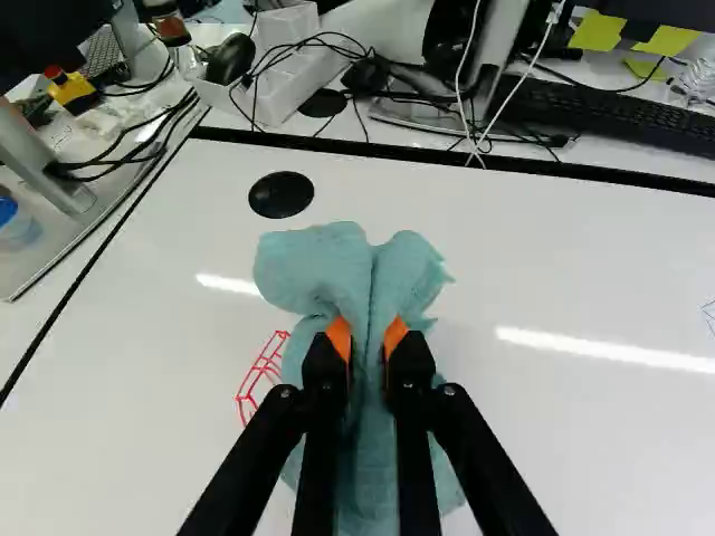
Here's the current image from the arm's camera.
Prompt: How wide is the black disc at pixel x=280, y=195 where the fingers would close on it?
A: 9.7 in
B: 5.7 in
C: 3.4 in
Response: C

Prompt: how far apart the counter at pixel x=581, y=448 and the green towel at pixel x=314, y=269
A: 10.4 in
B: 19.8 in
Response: A

